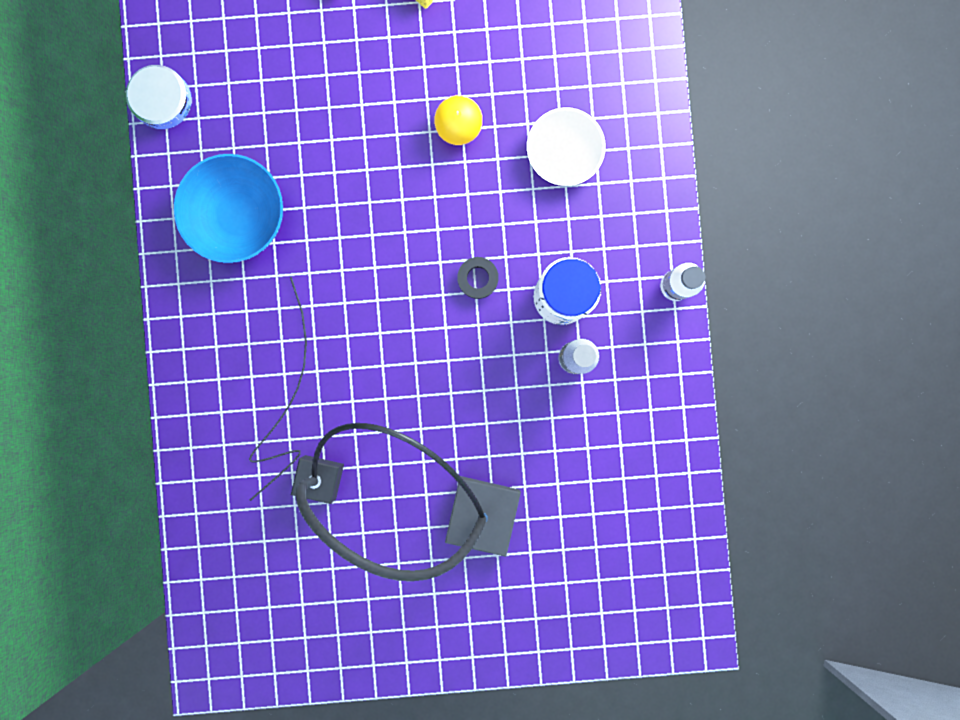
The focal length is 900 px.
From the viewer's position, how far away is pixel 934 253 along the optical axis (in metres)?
2.053

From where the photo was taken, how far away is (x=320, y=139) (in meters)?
1.312

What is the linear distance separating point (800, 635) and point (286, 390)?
1.374 m

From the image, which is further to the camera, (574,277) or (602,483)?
(602,483)

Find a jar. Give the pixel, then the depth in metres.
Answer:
(567, 291), 1.163 metres

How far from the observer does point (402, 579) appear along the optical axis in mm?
1044

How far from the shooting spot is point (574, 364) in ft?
3.928

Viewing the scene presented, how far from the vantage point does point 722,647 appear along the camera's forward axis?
1.299 metres

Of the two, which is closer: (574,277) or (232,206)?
(574,277)

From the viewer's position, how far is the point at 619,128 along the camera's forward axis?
4.304 feet

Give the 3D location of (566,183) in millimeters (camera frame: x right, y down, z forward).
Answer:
(123, -251, 1279)

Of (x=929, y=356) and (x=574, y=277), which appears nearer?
(x=574, y=277)

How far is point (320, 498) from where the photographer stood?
125.2 centimetres

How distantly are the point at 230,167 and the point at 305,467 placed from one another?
441 millimetres

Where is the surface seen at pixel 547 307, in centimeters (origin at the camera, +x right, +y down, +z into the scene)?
(8.9, -6.9, 118.1)

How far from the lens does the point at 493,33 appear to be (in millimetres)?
1314

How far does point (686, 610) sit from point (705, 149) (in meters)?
1.154

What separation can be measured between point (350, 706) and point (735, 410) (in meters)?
1.102
